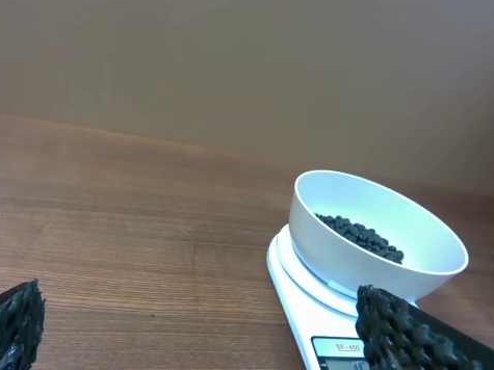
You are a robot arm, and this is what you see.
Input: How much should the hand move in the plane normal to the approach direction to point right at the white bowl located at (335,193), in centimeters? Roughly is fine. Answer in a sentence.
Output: In the end effector's frame, pointing the fingers straight at the white bowl located at (335,193) calls for a shift of 15 cm right and 12 cm down.
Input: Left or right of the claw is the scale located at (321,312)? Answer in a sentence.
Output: In this image, the scale located at (321,312) sits on the gripper's right.
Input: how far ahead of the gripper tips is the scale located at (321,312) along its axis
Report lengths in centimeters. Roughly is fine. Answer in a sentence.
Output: Along the tool axis, the scale located at (321,312) sits beyond the tool tip by 15 cm.
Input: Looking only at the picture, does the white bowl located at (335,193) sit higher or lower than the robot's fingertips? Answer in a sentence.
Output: The white bowl located at (335,193) is higher in the picture.
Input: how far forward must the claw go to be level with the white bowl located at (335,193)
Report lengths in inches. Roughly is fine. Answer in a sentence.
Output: Depth-wise, along the approach, the white bowl located at (335,193) lies in front of the fingers by 11 in.
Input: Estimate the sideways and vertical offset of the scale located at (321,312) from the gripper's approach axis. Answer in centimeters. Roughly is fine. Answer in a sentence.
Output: Aligning the claw with the scale located at (321,312) in the gripper's frame takes 10 cm right and 17 cm down.
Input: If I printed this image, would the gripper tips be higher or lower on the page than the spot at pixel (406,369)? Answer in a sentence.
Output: In the image, the gripper tips appear higher than the spot at pixel (406,369).
